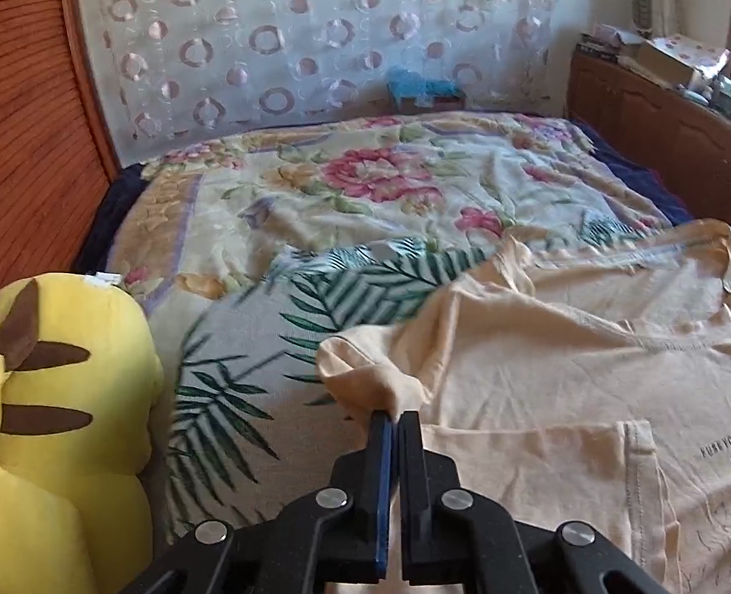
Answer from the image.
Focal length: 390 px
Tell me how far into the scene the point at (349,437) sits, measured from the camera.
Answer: Approximately 0.162 m.
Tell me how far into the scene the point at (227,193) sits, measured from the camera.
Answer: Approximately 0.817 m.
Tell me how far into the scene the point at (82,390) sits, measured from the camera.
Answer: Approximately 0.269 m.
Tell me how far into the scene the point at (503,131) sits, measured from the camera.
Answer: Approximately 1.040 m.
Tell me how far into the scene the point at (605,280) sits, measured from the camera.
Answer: Approximately 0.219 m.
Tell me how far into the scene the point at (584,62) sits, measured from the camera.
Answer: Approximately 1.531 m.
